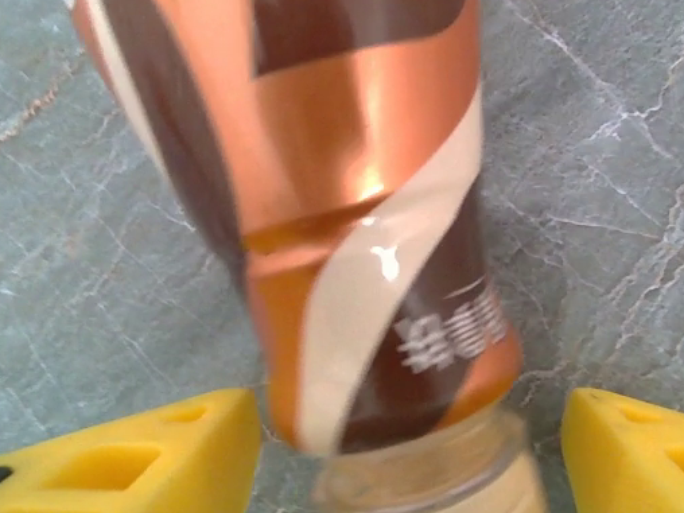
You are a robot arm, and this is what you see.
Give the straight-line distance between the brown-and-orange labelled bottle at <339, 164> and the tool tip. Round it.
5 centimeters.

